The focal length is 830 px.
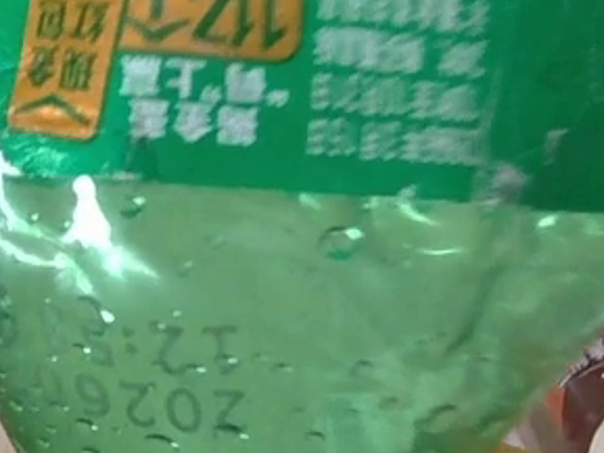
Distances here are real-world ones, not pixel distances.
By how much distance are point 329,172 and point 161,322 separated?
0.050ft

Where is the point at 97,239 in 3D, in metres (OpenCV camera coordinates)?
(-0.013, 0.001, 0.052)

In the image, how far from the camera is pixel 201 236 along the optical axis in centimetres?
5.1

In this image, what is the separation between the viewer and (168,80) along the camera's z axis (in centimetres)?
4.7

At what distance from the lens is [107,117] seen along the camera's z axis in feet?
0.16

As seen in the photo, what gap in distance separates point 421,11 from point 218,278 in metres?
0.02

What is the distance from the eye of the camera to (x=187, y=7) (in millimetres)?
46

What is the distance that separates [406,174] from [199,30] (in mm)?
15

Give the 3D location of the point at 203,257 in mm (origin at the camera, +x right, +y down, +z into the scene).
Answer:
(-6, 2, 52)

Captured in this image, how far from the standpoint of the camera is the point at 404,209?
0.05m

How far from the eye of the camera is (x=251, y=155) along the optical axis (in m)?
0.05

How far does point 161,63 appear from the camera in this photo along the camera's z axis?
0.155ft

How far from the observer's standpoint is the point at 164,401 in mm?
57

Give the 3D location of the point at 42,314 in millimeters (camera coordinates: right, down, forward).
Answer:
(-18, 6, 56)

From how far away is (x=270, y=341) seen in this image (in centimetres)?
5.5
